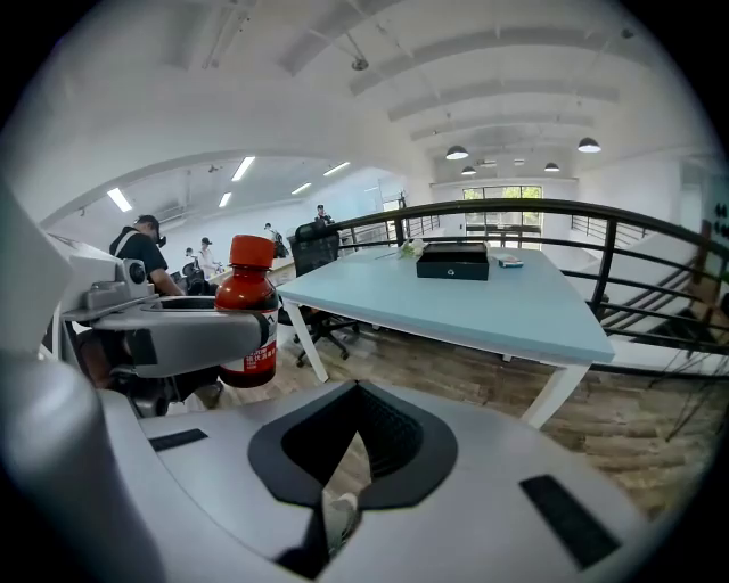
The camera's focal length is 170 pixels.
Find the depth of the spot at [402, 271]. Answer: 70.5 centimetres, roughly.
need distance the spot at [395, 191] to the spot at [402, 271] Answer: About 533.3 centimetres, straight-line.
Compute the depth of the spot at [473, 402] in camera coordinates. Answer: Depth: 78.9 centimetres.
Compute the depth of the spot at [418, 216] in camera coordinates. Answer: 109.1 centimetres from the camera.
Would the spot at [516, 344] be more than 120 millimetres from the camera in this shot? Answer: yes
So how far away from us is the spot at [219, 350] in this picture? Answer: It's roughly 7.3 centimetres from the lens.
